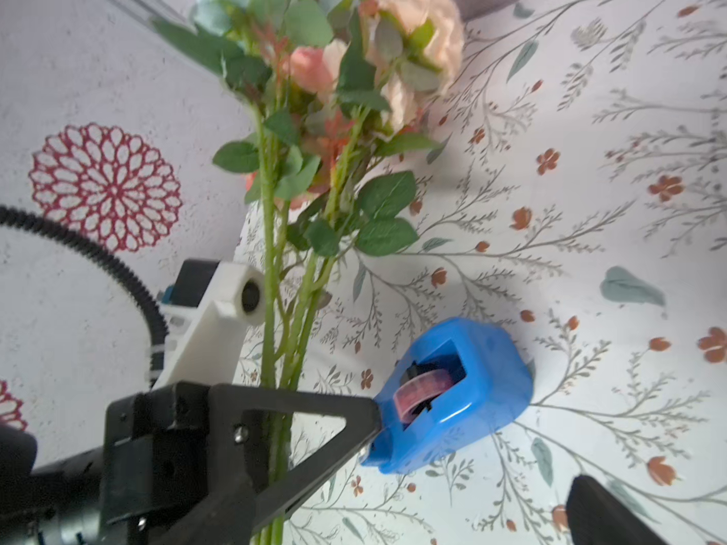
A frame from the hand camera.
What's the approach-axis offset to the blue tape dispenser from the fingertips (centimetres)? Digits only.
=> 8.3
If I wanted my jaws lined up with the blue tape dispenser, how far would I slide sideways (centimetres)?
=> 2.4 to the right
